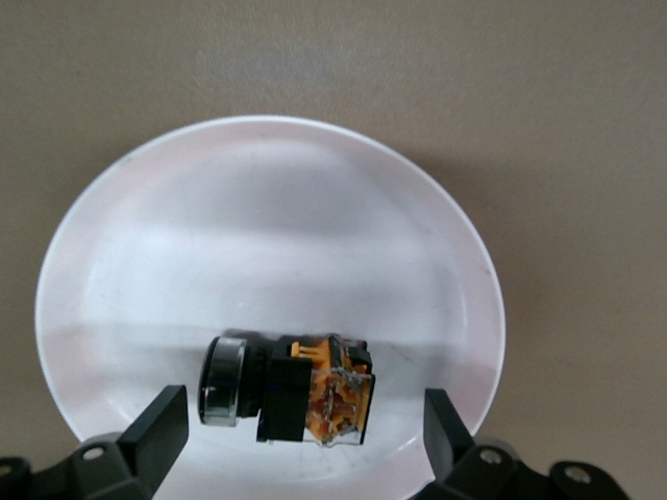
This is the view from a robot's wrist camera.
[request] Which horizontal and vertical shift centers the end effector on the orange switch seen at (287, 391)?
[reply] 0.8 centimeters left, 0.8 centimeters up
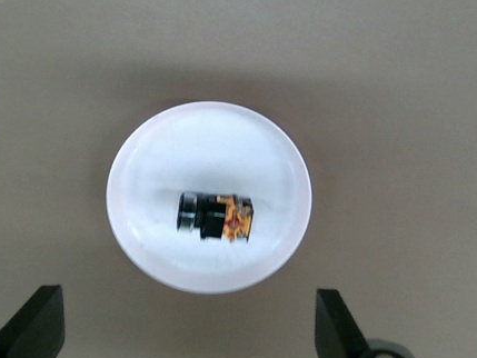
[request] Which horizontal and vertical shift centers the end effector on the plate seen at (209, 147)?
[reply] 0.2 centimeters right, 2.9 centimeters up
